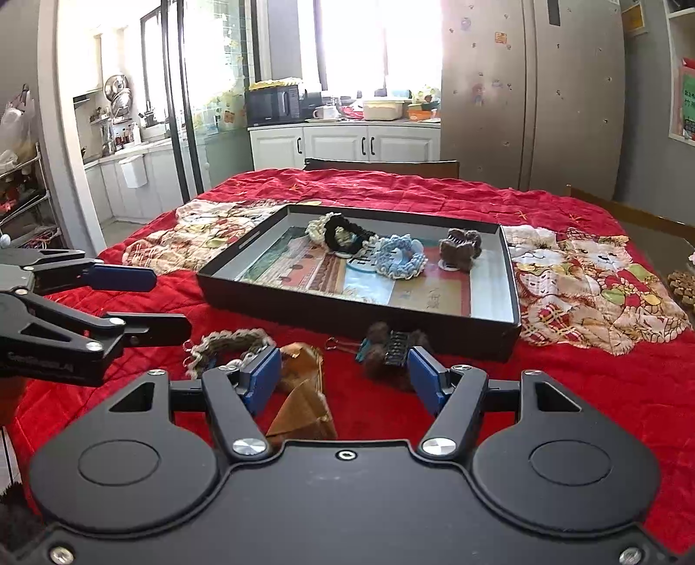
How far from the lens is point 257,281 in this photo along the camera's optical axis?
366mm

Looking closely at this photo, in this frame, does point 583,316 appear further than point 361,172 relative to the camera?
No

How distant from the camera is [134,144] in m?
2.917

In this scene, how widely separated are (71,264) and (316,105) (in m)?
2.231

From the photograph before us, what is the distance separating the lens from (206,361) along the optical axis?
9.69 inches

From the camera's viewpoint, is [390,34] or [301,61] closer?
[390,34]

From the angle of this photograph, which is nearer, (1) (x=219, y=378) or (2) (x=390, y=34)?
(1) (x=219, y=378)

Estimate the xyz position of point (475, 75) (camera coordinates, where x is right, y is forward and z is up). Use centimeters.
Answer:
(57.0, 114.9, 87.4)

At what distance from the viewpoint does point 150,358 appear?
0.876 feet

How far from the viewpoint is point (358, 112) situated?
194.7 centimetres

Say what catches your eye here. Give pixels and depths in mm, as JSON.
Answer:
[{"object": "gold wrapper", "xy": [304, 391], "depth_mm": 183}, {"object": "tray", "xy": [361, 311], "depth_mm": 267}]

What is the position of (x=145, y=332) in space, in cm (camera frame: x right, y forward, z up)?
(-10.4, 14.3, -3.1)

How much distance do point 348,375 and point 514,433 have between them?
0.203 meters

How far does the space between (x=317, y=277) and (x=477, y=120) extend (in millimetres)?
1285

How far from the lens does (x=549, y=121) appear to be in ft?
3.653

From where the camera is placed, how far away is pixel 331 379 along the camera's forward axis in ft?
0.810

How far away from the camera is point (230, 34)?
1.806 metres

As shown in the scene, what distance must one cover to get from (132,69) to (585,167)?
4435 millimetres
